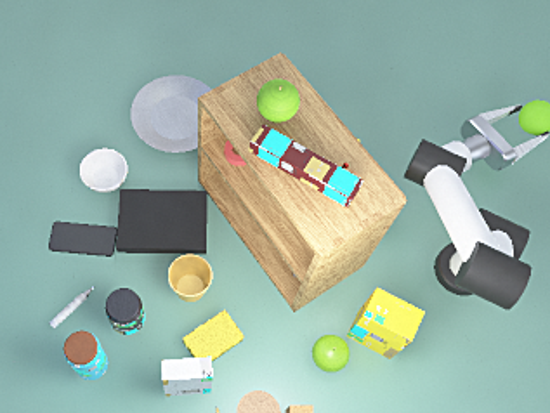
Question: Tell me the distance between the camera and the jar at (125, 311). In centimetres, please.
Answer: From where the picture was taken, the jar at (125, 311) is about 131 cm away.

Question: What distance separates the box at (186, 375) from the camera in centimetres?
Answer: The depth of the box at (186, 375) is 121 cm.

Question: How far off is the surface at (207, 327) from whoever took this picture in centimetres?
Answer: The camera depth at the surface at (207, 327) is 139 cm.

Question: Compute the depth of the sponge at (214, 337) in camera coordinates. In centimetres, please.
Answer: Measured from the camera, the sponge at (214, 337) is 138 cm away.

